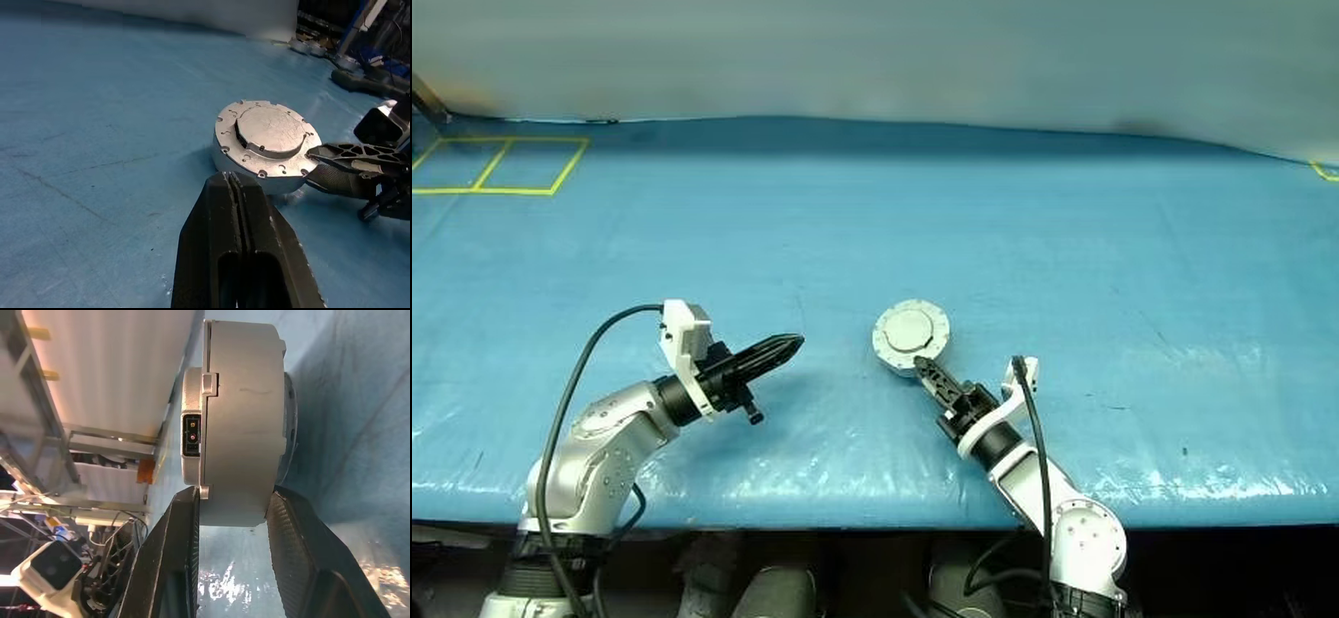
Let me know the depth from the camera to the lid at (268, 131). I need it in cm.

20.5

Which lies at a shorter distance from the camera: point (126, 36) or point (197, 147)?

point (197, 147)

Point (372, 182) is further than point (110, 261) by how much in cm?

8.1

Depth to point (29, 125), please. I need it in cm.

20.0

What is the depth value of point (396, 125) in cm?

22.3

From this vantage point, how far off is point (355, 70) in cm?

77.5

